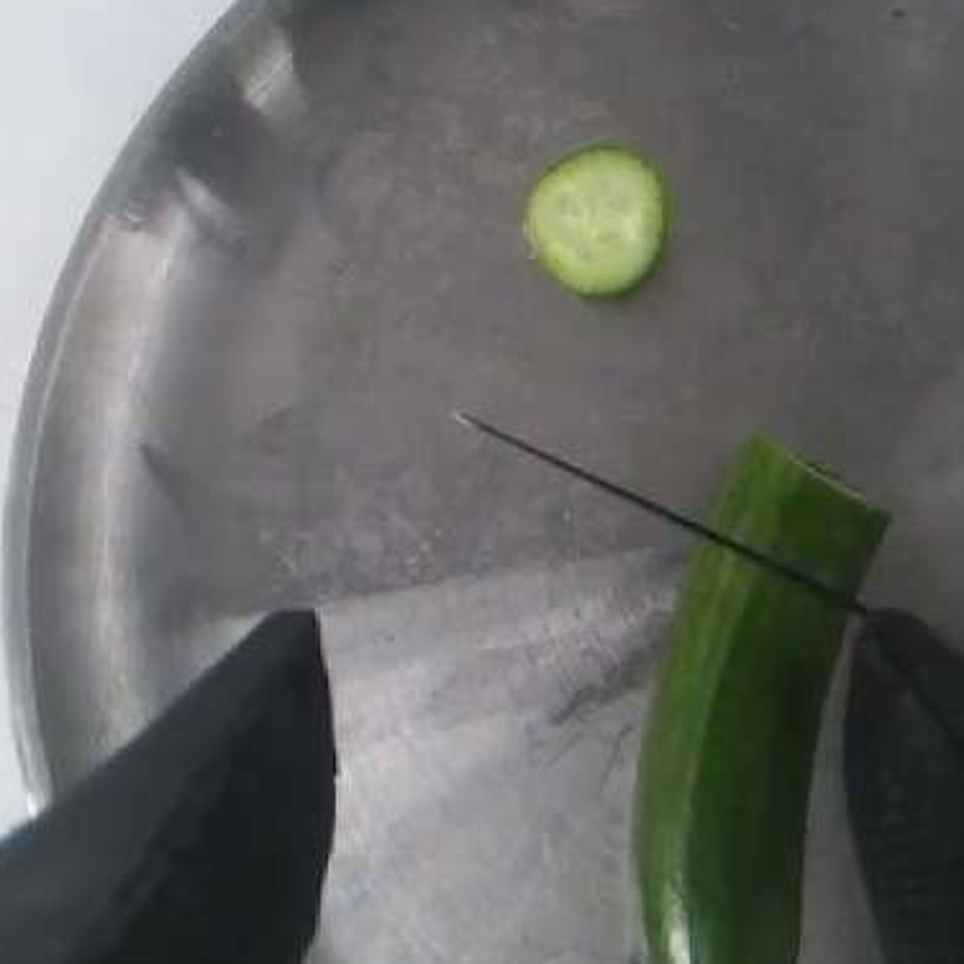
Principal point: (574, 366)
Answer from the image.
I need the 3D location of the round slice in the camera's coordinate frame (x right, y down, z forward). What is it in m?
(0.003, -0.024, 0.208)

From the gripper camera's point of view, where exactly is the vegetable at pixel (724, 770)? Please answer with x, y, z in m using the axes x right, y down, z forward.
(0.020, 0.055, 0.171)

